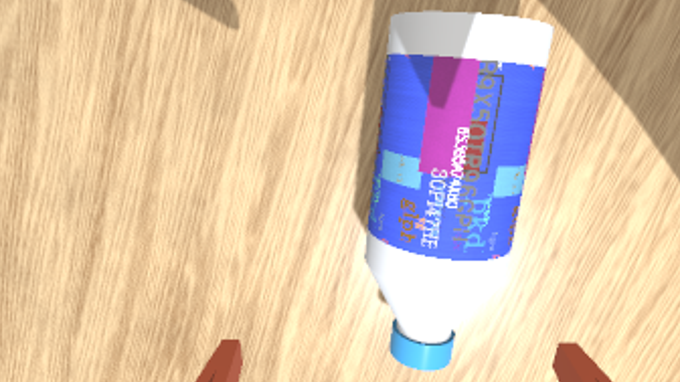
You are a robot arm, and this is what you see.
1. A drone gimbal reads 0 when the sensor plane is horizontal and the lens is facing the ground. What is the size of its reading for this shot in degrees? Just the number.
14
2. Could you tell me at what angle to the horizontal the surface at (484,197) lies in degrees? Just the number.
19
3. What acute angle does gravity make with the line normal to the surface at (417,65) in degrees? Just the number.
41
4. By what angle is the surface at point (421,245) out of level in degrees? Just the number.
20
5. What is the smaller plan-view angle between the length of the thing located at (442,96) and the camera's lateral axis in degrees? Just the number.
85
